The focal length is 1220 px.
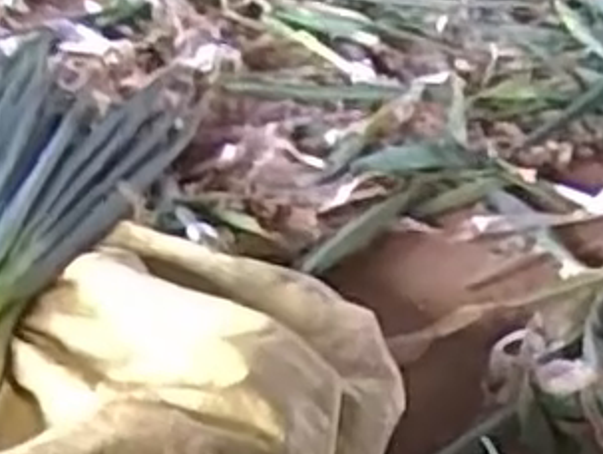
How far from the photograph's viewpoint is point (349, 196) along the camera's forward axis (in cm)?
149.2

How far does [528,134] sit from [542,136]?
0.020 metres

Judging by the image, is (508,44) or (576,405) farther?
(508,44)

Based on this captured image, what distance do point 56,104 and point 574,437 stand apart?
0.840 m

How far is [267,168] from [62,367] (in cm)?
45.1

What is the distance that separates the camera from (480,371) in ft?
3.948

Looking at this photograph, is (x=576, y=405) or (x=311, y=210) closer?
(x=576, y=405)

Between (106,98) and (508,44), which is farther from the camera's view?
(508,44)

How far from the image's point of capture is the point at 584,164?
155.6 cm

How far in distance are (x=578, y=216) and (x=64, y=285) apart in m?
0.600

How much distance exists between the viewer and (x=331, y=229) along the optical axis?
4.704ft

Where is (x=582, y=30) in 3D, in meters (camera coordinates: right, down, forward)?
(0.400, -0.279, 1.813)

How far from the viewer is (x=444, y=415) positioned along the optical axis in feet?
3.838

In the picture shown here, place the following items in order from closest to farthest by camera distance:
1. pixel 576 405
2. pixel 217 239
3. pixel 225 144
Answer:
pixel 576 405
pixel 217 239
pixel 225 144

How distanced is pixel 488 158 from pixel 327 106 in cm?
25.2

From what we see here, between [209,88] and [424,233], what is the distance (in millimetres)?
473

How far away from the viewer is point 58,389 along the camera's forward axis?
1.156 meters

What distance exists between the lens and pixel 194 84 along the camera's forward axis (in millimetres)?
1764

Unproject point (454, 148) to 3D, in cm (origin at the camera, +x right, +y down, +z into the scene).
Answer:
(19.2, -9.8, 157.0)

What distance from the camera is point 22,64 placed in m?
1.784

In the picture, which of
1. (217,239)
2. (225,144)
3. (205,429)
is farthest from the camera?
(225,144)

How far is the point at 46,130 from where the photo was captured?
5.188ft

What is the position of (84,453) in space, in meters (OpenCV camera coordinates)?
(-0.153, 0.159, 0.849)
